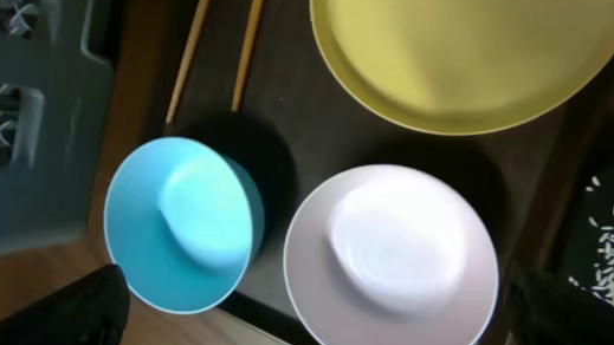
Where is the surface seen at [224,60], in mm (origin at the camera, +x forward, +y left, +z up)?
(293, 64, 86)

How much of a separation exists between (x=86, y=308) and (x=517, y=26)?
0.839 ft

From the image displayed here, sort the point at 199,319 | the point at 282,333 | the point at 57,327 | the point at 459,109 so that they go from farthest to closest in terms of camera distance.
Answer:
the point at 199,319
the point at 282,333
the point at 459,109
the point at 57,327

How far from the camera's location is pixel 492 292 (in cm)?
20.2

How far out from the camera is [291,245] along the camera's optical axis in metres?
0.24

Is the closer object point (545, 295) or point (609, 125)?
point (545, 295)

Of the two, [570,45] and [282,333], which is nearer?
[570,45]

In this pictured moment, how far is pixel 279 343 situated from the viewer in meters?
0.29

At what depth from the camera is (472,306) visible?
218 millimetres

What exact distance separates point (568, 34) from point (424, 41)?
0.08 meters

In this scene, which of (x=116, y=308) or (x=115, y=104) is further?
(x=115, y=104)

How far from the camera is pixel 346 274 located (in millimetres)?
263

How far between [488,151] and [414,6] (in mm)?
105

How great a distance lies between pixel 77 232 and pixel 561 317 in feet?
1.22

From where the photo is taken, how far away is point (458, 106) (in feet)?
0.79

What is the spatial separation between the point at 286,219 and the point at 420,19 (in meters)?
0.17

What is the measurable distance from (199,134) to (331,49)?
0.12 metres

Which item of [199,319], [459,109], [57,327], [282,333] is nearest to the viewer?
[57,327]

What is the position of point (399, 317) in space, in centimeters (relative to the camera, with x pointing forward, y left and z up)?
(25.2, -6.0, -9.4)

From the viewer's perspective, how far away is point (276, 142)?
0.928 feet

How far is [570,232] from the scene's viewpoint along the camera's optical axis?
22.6 cm

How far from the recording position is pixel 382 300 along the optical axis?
25.9 centimetres

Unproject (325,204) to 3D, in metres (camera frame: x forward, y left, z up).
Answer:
(0.243, -0.012, -0.020)
